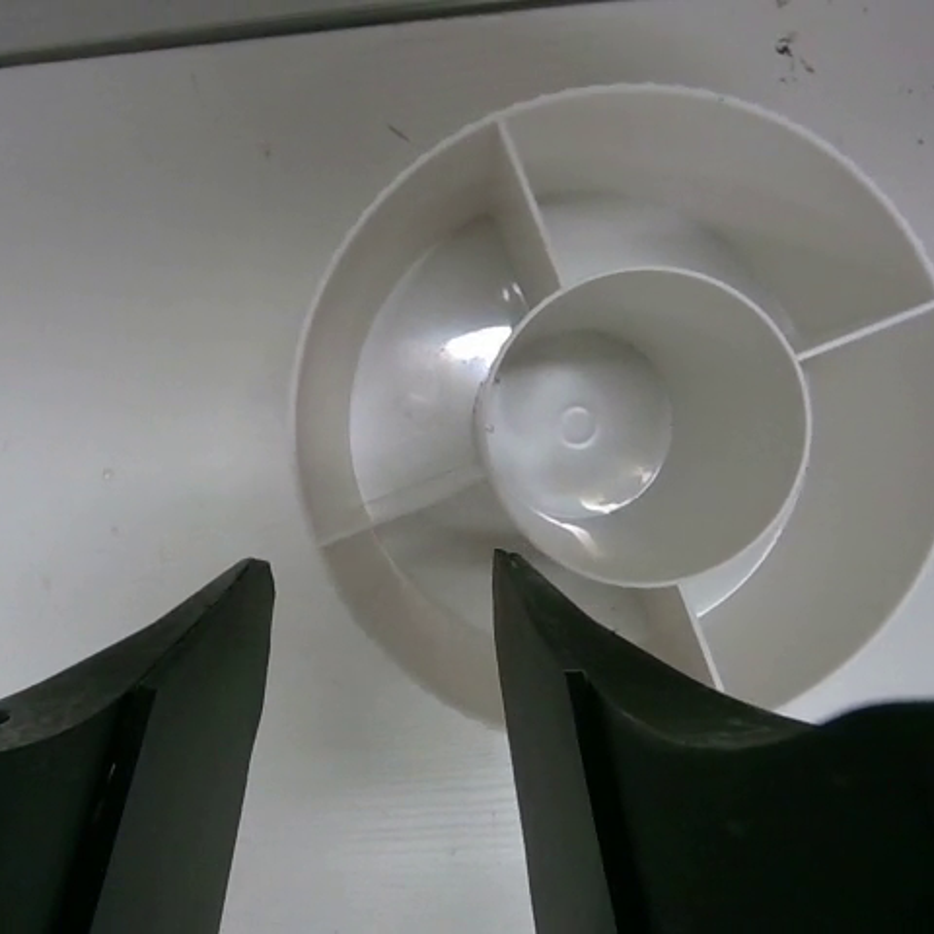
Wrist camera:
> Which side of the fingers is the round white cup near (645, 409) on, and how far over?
right by 0.081 m
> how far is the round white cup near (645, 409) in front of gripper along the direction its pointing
0.090 m
